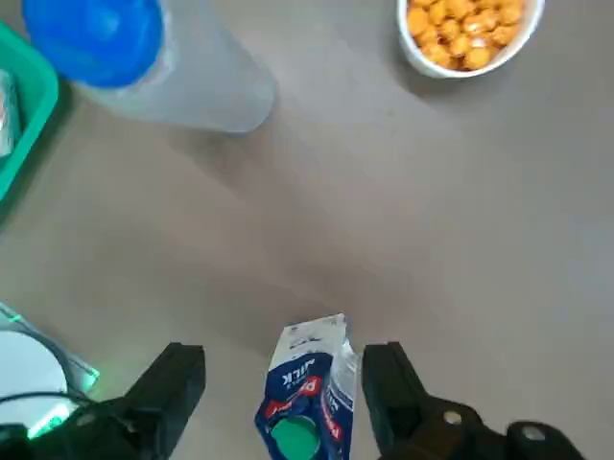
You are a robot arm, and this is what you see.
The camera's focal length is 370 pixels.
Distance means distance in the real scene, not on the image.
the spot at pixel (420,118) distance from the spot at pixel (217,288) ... 12 inches
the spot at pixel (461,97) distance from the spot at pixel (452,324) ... 10 inches
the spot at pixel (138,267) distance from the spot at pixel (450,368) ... 16 inches
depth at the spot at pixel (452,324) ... 17 inches
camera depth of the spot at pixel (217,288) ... 18 inches
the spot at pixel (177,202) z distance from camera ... 17 inches
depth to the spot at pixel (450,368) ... 18 inches
